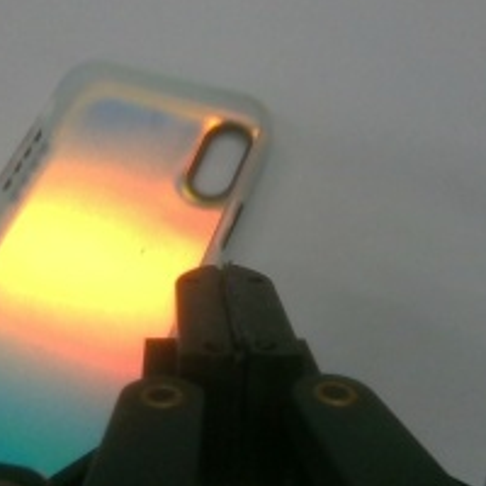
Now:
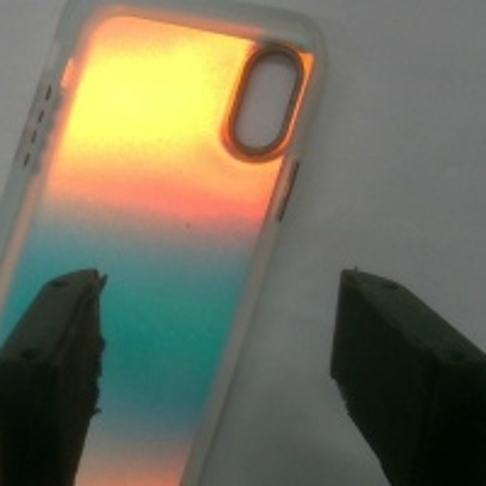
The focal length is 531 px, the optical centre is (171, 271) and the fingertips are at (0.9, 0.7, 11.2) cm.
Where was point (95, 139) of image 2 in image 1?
[69, 178]
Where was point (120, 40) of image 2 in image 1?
[105, 107]
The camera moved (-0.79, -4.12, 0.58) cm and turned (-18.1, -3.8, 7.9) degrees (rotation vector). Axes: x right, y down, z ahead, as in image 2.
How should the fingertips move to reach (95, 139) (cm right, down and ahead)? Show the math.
Same point in image 1: (69, 178)
Lens distortion: small
Without the rotation = (69, 178) rotated by (18.1, 3.8, -7.9) degrees = (71, 6)
Disparity in y = 6 - 139 = -133 px
Pixels from centre = 6 - 271 = -265 px
Depth = (focal length * move down - pixels from centre * move ahead) / disparity = (531 * (-4.12) - (-265) * 0.58) / (-133) = (-2187.72 - (-153.7)) / (-133) = -2034.02 / (-133) = 15.3 cm
Right of the camera = (x - centre x) * depth / focal length = (95 - 171) * 15.3 / 531 = -2.2 cm
Down from the camera = (y - centre y) * depth / focal length = (139 - 271) * 15.3 / 531 = -3.8 cm
Offset = (right, down, depth) - fingertips = (-2.2, -3.8, 15.3) - (0.9, 0.7, 11.2) = (-3.1, -4.5, 4.1) cm
Between the fingers? no
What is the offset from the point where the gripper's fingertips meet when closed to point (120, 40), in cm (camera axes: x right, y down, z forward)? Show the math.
Same point in image 1: (105, 107)
Lens distortion: small
Without the rotation = (105, 107) rotated by (18.1, 3.8, -7.9) degrees = (95, -91)
Disparity in y = -91 - 40 = -131 px
Pixels from centre = -91 - 271 = -362 px
Depth = (focal length * move down - pixels from centre * move ahead) / disparity = (531 * (-4.12) - (-362) * 0.58) / (-131) = (-2187.72 - (-209.96)) / (-131) = -1977.76 / (-131) = 15.1 cm
Right of the camera = (x - centre x) * depth / focal length = (120 - 171) * 15.1 / 531 = -1.5 cm
Down from the camera = (y - centre y) * depth / focal length = (40 - 271) * 15.1 / 531 = -6.6 cm
Offset = (right, down, depth) - fingertips = (-1.5, -6.6, 15.1) - (0.9, 0.7, 11.2) = (-2.4, -7.3, 3.9) cm
Between the fingers? no
